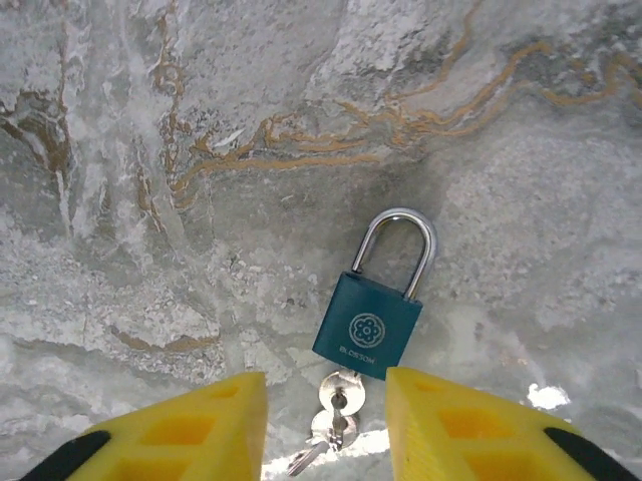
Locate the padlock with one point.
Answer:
[368,325]

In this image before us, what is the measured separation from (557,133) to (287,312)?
0.088 metres

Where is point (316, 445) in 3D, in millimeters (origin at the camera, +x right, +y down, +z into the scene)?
(-2, 63, 119)

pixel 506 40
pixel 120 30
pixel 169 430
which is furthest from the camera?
pixel 120 30

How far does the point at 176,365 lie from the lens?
0.127 meters

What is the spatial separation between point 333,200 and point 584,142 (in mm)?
66

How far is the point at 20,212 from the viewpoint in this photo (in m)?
0.137

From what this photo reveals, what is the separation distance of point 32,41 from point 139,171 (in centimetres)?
5.8

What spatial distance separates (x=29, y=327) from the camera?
5.51 inches

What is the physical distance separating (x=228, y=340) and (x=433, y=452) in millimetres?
77

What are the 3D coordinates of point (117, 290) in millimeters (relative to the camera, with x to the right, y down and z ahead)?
(-69, 17, 132)

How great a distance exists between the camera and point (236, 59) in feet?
0.384

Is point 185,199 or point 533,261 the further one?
point 185,199

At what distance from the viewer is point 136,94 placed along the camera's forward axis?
4.92 inches

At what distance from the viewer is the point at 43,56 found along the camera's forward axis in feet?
0.426

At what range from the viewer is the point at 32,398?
0.457 feet

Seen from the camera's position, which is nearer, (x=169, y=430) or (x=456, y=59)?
(x=169, y=430)

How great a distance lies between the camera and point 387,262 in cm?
11.1
